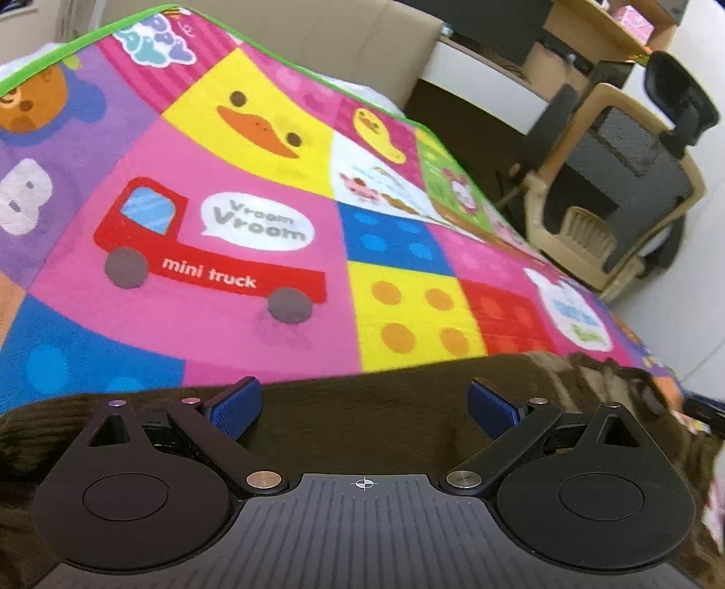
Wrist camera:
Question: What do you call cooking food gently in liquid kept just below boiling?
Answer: Simmering

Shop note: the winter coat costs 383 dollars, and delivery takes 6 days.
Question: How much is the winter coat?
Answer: 383 dollars

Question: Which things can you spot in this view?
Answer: Cartoon mat, brown garment, chair, gripper

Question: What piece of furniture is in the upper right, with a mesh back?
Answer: Chair

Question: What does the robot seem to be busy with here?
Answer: Handling a brown garment

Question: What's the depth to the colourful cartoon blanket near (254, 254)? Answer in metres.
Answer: 0.217m

